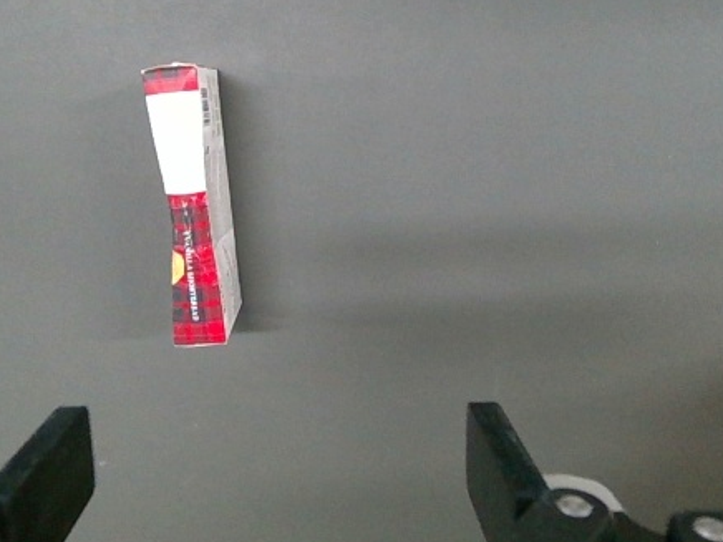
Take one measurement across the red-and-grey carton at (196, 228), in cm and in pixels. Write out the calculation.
Physical span: about 21.6 cm
Opposite edges: (178, 63), (209, 346)
Span in the image = sqrt((209 - 178)^2 + (346 - 63)^2) = 285 px
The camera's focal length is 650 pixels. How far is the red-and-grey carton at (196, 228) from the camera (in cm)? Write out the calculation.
Depth = focal length * physical span / span in the image = 650 * 21.6 / 285 = 49.3 cm
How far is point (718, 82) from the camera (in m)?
0.514
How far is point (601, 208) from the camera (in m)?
0.534
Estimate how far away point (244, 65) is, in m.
0.509
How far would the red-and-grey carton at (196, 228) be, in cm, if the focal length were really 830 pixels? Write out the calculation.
Depth = focal length * physical span / span in the image = 830 * 21.6 / 285 = 62.9 cm
